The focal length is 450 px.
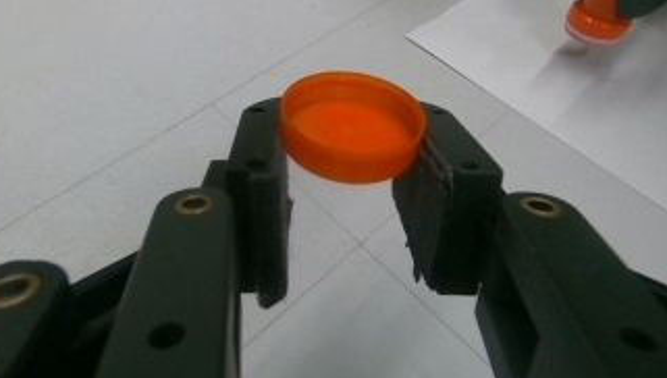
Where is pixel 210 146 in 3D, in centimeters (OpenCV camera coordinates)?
(-5.1, -1.8, 18.5)

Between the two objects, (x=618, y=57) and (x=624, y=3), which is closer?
(x=624, y=3)

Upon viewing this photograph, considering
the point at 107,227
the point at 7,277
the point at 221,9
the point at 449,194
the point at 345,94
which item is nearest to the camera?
the point at 7,277

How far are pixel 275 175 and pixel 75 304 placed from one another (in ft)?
0.12

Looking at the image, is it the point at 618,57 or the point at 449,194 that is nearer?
the point at 449,194

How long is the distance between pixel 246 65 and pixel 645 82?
7.56 inches

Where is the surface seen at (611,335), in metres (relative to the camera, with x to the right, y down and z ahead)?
(0.033, 0.017, 0.055)

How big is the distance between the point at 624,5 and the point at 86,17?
9.85 inches

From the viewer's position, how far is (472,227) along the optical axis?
8.7cm

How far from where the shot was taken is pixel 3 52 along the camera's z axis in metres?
0.21

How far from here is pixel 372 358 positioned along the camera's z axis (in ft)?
0.47

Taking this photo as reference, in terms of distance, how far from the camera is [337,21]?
0.23 meters

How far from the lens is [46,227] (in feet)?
0.53

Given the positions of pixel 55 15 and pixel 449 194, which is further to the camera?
pixel 55 15

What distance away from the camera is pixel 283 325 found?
0.485ft

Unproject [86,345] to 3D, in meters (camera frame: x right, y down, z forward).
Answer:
(-0.035, 0.022, 0.062)

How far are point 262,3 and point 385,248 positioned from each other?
15.2 centimetres

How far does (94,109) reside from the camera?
7.54 inches

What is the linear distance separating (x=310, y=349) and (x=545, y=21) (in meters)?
0.21

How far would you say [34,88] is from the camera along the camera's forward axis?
196mm

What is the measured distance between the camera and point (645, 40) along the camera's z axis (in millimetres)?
239

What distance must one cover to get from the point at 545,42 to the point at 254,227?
0.694 ft

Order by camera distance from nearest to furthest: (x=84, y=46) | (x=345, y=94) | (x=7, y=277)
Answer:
(x=7, y=277) < (x=345, y=94) < (x=84, y=46)
